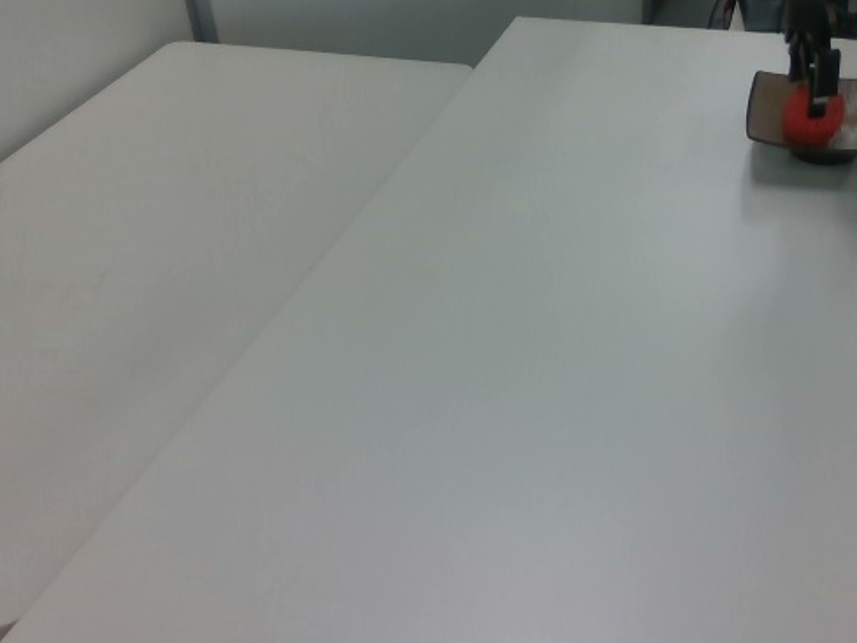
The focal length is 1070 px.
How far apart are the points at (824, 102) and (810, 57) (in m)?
0.06
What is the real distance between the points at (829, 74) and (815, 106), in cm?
5.6
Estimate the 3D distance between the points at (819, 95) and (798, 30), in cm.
8.5
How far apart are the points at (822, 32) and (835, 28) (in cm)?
1.6
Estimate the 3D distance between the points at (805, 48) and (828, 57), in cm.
5.0
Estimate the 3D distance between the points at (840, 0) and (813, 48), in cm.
6.4
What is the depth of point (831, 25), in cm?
131.9
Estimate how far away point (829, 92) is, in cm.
134.2
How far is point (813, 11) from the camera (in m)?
1.31
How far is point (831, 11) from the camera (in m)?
1.31
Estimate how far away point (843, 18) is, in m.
1.32
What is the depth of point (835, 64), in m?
1.32
